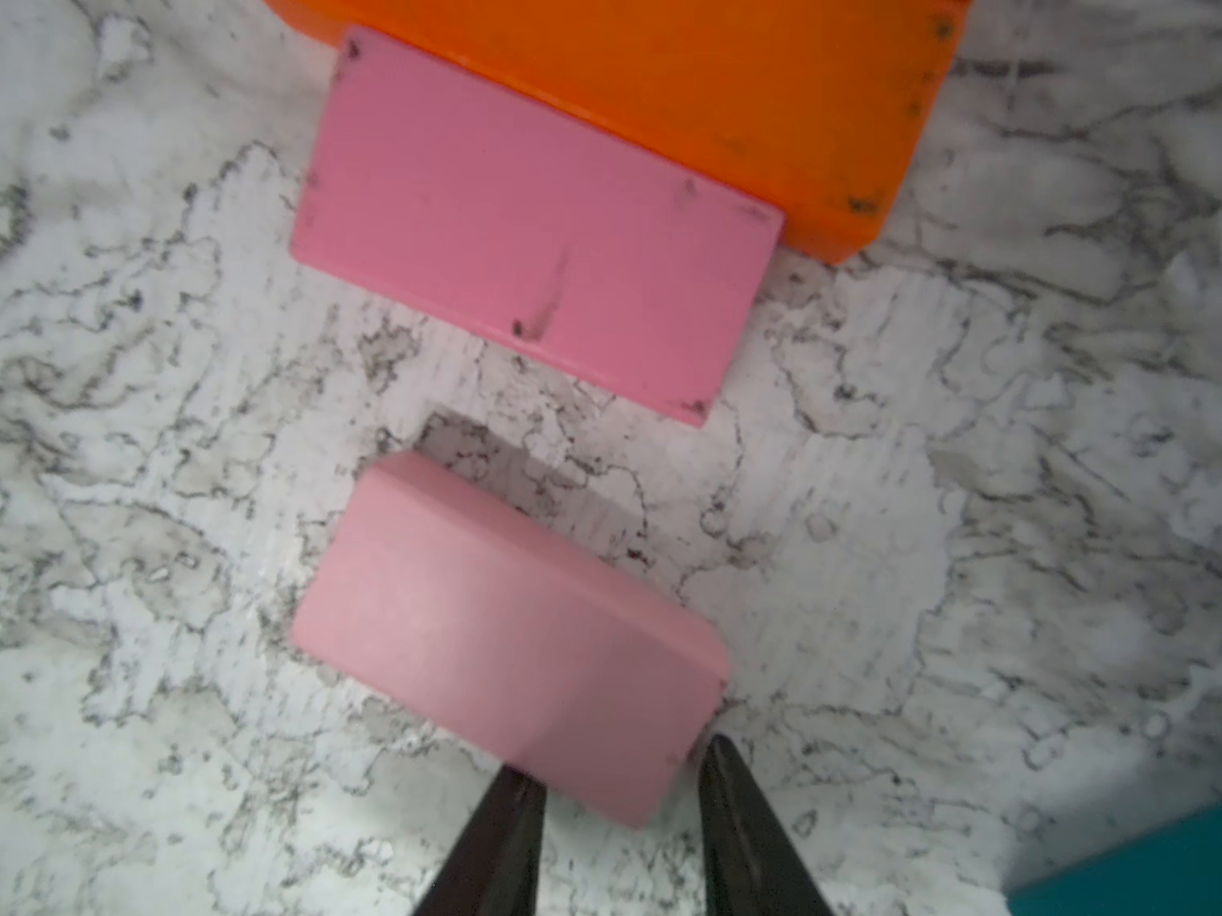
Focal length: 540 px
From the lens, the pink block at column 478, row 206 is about 71 mm away.
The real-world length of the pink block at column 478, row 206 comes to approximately 59 mm.
